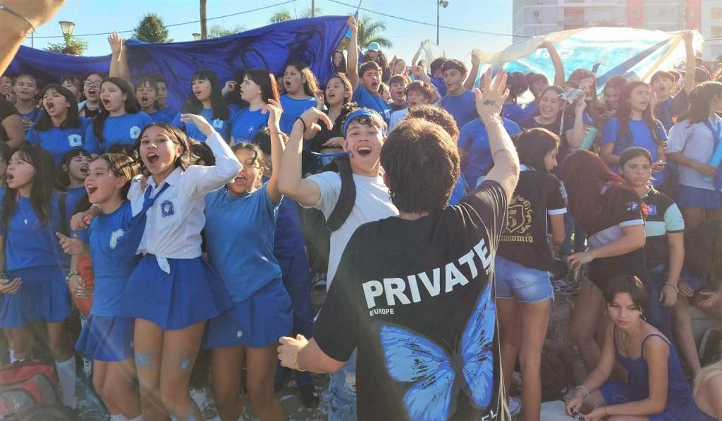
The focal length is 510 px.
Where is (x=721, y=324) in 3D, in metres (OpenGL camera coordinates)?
(2.83, -0.89, -3.97)

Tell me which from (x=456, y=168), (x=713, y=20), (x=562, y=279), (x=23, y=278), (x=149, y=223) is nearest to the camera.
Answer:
(x=456, y=168)

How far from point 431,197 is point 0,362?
12.6 feet

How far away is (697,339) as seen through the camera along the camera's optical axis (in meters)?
4.00

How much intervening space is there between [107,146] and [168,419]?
2.52 m

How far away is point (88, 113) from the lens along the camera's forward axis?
516 cm

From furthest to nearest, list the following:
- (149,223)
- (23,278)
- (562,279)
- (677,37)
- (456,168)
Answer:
(677,37) > (562,279) > (23,278) > (149,223) > (456,168)

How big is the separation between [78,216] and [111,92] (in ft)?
5.88

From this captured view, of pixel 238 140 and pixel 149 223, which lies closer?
pixel 149 223

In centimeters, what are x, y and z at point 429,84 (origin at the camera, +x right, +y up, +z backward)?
(70, 129, -517)

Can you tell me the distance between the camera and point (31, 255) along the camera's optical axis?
3.62m

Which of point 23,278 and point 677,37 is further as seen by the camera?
point 677,37

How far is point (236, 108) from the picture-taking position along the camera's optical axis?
516 cm

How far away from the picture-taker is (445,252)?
5.13 ft

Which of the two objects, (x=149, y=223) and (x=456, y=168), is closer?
(x=456, y=168)

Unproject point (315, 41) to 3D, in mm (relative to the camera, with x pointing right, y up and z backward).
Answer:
(-535, 1981, -5953)

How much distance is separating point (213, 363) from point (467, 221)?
6.46ft

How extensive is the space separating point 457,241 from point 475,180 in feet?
8.81

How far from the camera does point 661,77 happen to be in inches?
235

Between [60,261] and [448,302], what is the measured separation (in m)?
3.31

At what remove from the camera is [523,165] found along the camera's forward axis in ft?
10.6

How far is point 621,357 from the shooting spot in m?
3.16

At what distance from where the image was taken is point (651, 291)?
3.46 meters
